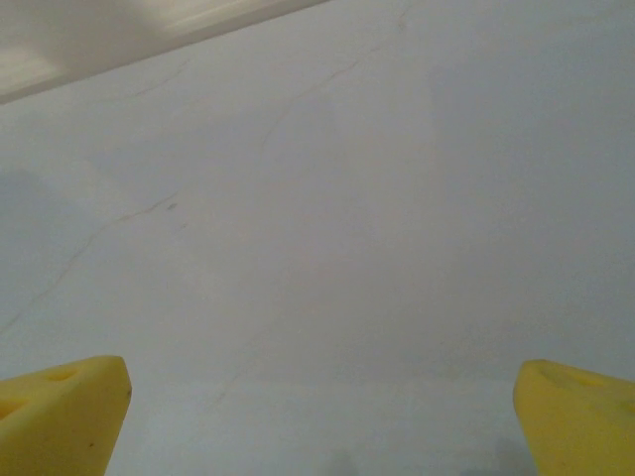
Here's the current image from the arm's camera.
### depth check: the spot at (450, 447) beyond the spot at (431, 245)?
no

### depth check: the spot at (88, 46) beyond the spot at (264, 27)?
yes

### depth check: the spot at (428, 312) beyond the spot at (145, 221)?
no

### I want to know how far the spot at (264, 27) is from the spot at (450, 447). Answer in centimeters. Roughly is fine.
38 centimetres

### How far away does the spot at (214, 418) sit from the point where this was shot? Answer in centimeters. Roughly is fine.
18 centimetres

### The spot at (88, 46) from the spot at (431, 245), distance? Answer in centimeters. Roughly is fine.
48 centimetres

### What distance separates the spot at (145, 221) from the spot at (214, 418)? Answer in centimeters. Roughly is fine.
15 centimetres

